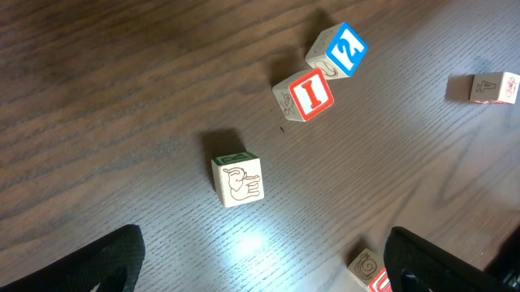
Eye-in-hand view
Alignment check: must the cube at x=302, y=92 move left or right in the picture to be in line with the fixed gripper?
left
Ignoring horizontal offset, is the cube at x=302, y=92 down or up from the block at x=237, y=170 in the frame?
up
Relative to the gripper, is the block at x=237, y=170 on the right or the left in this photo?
left
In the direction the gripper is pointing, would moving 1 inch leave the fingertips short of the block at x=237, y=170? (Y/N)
Y
